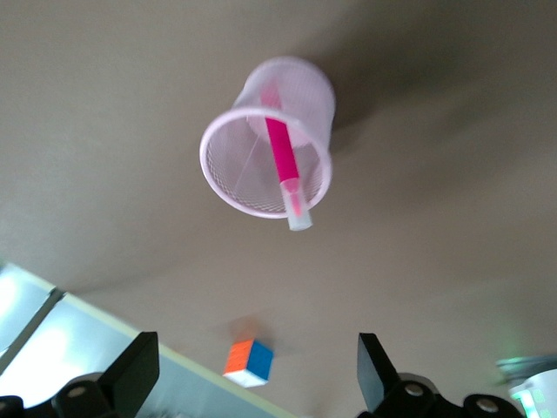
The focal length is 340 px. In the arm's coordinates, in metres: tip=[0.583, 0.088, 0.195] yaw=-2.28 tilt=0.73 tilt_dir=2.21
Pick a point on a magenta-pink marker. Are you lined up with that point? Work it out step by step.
Magenta-pink marker: pixel (283, 165)
Going straight down, the gripper lands at: (295, 191)
Offset right in the picture ≈ -0.011 m
Offset up in the picture ≈ 0.011 m
Picture right, in the arm's axes = (cos(yaw), sin(yaw)) = (cos(-2.28), sin(-2.28)) = (-0.651, -0.759)
Picture up, in the arm's axes = (-sin(yaw), cos(yaw)) = (0.759, -0.651)
Move = offset right × picture right + offset up × picture up = -0.011 × (-0.651, -0.759) + 0.011 × (0.759, -0.651) = (0.016, 0.001) m
New position = tip + move = (0.583, 0.088) + (0.016, 0.001) = (0.599, 0.089) m
Distance to move = √(0.016² + 0.001²) = 0.016 m
Lined up (within 0.02 m)? 0.016 < 0.02, so yes
